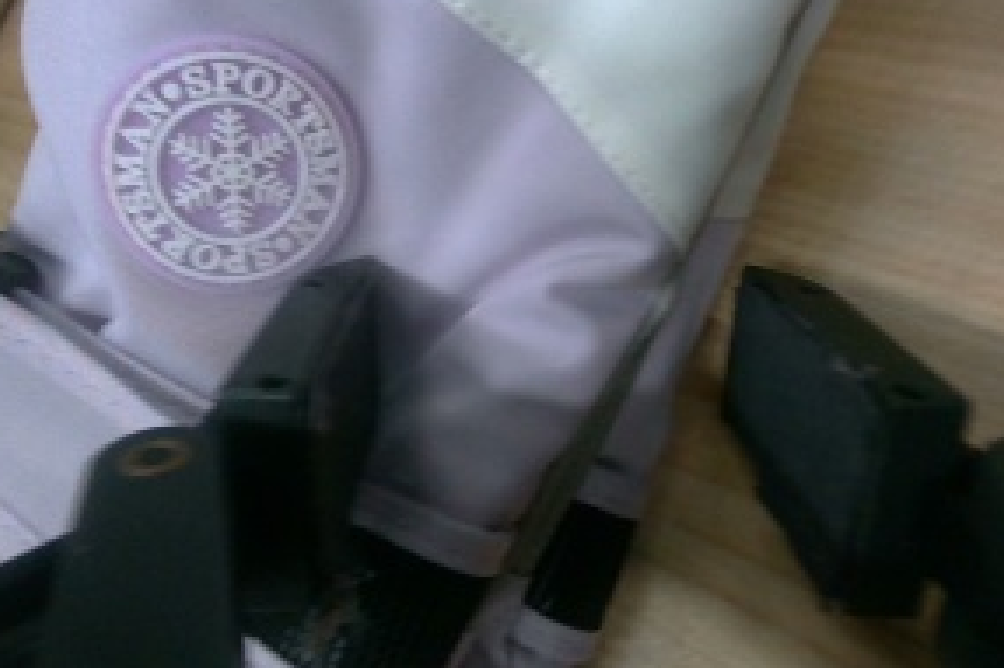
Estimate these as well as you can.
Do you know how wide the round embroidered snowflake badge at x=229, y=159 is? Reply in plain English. In reality, the round embroidered snowflake badge at x=229, y=159 is 3.2 cm wide.
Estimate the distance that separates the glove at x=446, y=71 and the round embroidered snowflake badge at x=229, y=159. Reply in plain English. Straight-line distance, the glove at x=446, y=71 to the round embroidered snowflake badge at x=229, y=159: 2.8 cm.
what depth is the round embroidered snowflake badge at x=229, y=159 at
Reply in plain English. From the lens, the round embroidered snowflake badge at x=229, y=159 is about 9.1 cm away.
